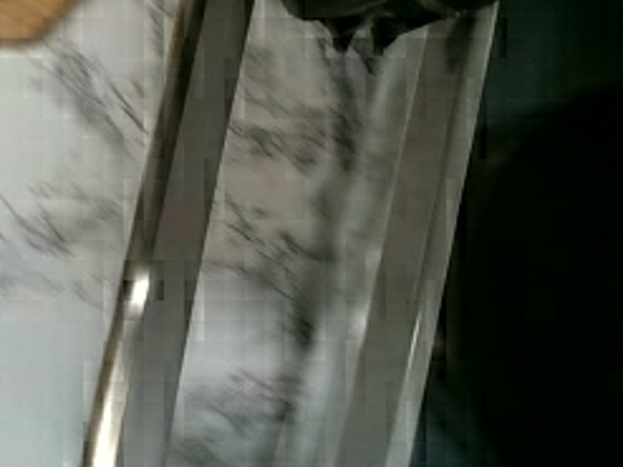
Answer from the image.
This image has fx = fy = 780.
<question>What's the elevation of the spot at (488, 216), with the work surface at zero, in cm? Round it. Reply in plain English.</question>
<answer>It's 9 cm up.</answer>
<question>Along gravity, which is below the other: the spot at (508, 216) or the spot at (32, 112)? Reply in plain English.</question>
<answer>The spot at (32, 112) is lower.</answer>
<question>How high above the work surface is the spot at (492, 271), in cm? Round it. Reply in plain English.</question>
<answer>It's 9 cm up.</answer>
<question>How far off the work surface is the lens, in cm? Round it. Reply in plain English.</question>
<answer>The camera is at 33 cm.</answer>
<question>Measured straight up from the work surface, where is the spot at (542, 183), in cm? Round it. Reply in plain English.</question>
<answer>Its height is 9 cm.</answer>
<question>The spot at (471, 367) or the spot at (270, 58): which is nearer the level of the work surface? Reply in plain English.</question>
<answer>It's the spot at (270, 58).</answer>
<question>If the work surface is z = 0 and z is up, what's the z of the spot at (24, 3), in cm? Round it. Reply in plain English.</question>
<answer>It's 2 cm up.</answer>
